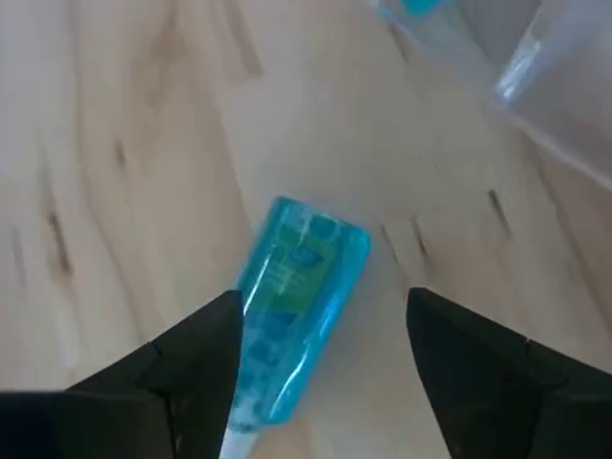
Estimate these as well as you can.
What's the straight-line gap from fingertip to the short blue tube located at (x=296, y=293)? -> Approx. 1.8 centimetres.
